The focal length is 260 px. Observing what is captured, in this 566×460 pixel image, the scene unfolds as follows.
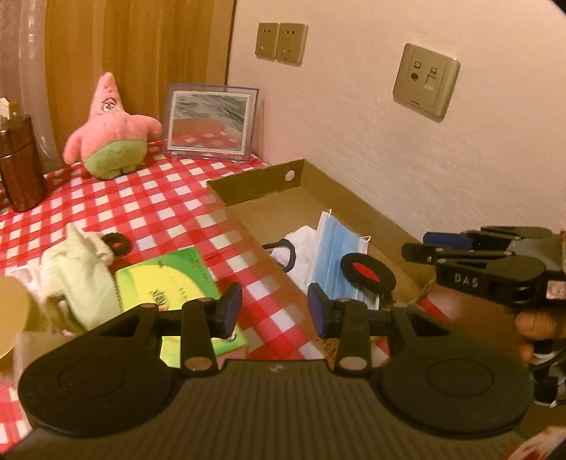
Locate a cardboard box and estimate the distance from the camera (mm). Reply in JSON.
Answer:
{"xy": [255, 188], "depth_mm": 481}

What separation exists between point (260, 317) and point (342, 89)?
1.216 ft

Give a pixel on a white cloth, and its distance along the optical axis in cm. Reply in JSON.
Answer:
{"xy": [301, 241], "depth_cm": 35.3}

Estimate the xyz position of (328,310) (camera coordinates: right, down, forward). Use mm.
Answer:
(21, 34, 99)

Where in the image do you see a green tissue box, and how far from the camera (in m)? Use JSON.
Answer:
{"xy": [170, 283], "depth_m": 0.235}

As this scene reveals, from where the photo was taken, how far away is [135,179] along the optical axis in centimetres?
50.3

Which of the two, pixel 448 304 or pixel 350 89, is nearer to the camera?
pixel 448 304

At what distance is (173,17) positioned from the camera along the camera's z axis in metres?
0.466

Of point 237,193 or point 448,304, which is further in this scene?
point 237,193

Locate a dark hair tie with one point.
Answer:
[117,244]

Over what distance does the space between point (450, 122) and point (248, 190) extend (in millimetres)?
349

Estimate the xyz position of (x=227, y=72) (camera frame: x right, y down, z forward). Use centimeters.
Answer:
(-13.6, -43.4, 66.0)

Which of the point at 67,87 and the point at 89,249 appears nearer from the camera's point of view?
the point at 89,249

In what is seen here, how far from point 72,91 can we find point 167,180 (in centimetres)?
35.1

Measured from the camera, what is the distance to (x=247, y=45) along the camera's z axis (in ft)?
1.819

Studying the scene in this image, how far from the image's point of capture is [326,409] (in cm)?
4.5

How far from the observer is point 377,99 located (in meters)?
0.344

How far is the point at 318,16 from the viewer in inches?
14.29

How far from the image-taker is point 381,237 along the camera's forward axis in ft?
1.361

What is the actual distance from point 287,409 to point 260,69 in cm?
64.3

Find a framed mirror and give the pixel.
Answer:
(211, 122)

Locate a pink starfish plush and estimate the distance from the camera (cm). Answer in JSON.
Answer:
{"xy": [110, 142], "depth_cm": 44.4}

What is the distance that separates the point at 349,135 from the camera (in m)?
0.412
